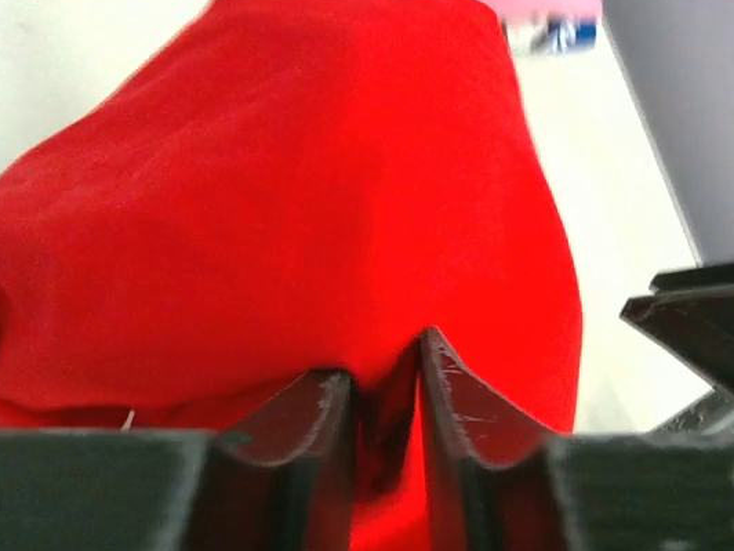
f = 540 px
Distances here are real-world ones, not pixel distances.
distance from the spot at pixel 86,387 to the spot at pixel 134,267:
31 millimetres
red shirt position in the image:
297,200
